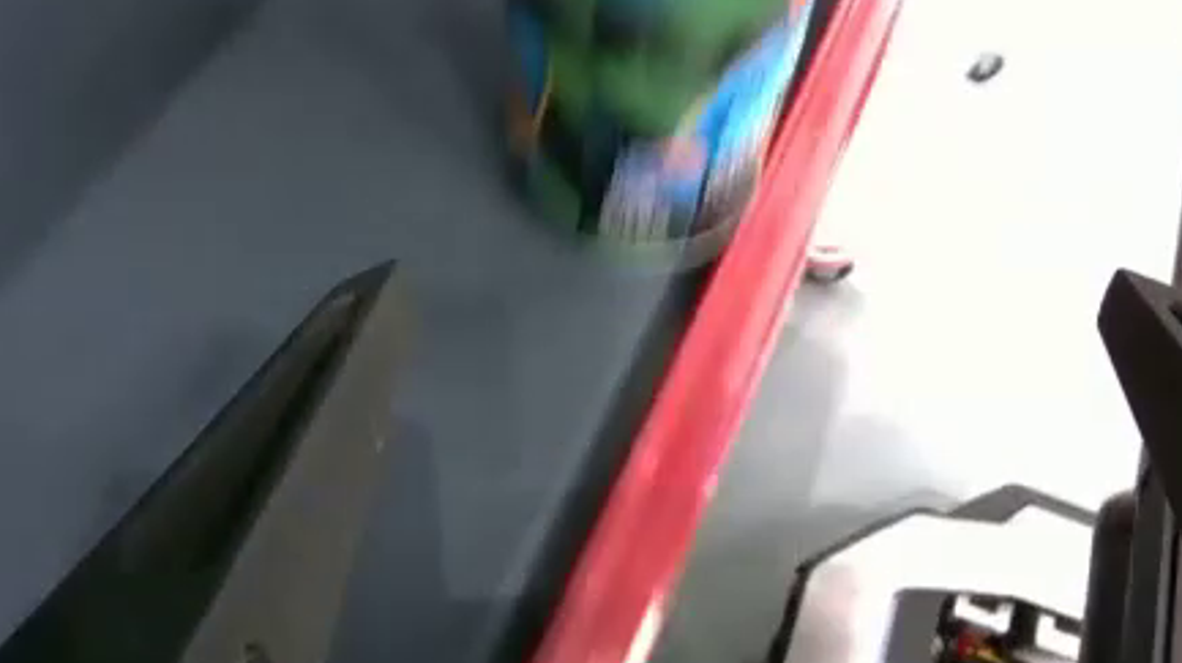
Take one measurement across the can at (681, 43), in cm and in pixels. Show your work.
Real size ≈ 5.9 cm
Opposite edges: (511, 43), (801, 43)
Apparent size = 801 - 511 = 290 px
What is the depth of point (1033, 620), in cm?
100.5
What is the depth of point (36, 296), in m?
0.205
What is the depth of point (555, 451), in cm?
20.0
